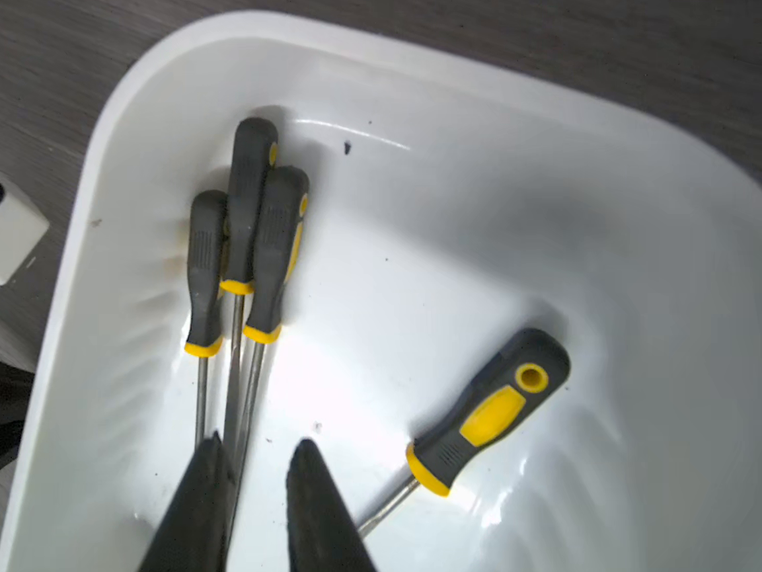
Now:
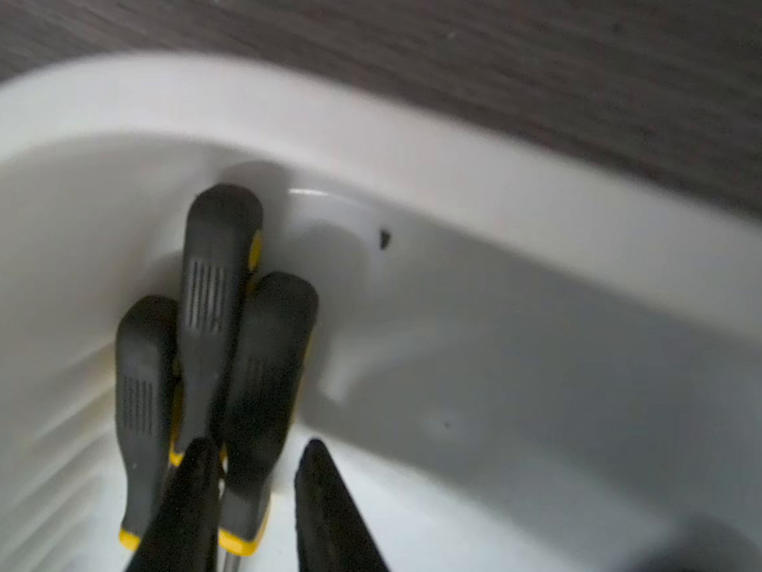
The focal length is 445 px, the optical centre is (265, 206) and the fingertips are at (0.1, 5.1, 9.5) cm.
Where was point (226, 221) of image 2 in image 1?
[257, 131]
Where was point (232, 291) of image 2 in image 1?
[259, 175]
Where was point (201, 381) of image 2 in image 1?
[239, 229]
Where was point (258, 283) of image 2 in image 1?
[274, 171]
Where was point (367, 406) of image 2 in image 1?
[339, 255]
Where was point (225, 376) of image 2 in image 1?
[254, 227]
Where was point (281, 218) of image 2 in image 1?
[287, 138]
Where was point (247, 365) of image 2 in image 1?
[268, 215]
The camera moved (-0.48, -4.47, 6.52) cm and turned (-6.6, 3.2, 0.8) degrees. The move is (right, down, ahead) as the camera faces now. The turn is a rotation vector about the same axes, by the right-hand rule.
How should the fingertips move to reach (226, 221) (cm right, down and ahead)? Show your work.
Same point in image 1: (257, 131)
Lens distortion: small
Without the rotation = (257, 131) rotated by (6.6, -3.2, -0.8) degrees = (230, 77)
Shift in y = 77 - 221 = -144 px
Pixels from centre = 77 - 206 = -129 px
Depth = (focal length * move down - pixels from centre * move ahead) / shift = (445 * (-4.47) - (-129) * 6.52) / (-144) = (-1989.15 - (-841.08)) / (-144) = -1148.07 / (-144) = 8.0 cm
Right of the camera = (x - centre x) * depth / focal length = (226 - 265) * 8.0 / 445 = -0.7 cm
Down from the camera = (y - centre y) * depth / focal length = (221 - 206) * 8.0 / 445 = 0.3 cm
From the fingertips = (right, down, depth) - fingertips = (-0.7, 0.3, 8.0) - (0.1, 5.1, 9.5) = (-0.8, -4.8, -1.5) cm
Between the fingers? no
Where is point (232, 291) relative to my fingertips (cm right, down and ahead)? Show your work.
Same point in image 1: (259, 175)
Lens distortion: small
Without the rotation = (259, 175) rotated by (6.6, -3.2, -0.8) degrees = (233, 123)
Shift in y = 123 - 291 = -168 px
Pixels from centre = 123 - 206 = -83 px
Depth = (focal length * move down - pixels from centre * move ahead) / shift = (445 * (-4.47) - (-83) * 6.52) / (-168) = (-1989.15 - (-541.16)) / (-168) = -1447.99 / (-168) = 8.6 cm
Right of the camera ~ -0.6 cm
Down from the camera ~ 1.5 cm
From the fingertips = (right, down, depth) - fingertips = (-0.6, 1.5, 8.6) - (0.1, 5.1, 9.5) = (-0.7, -3.6, -0.9) cm
Between the fingers? no
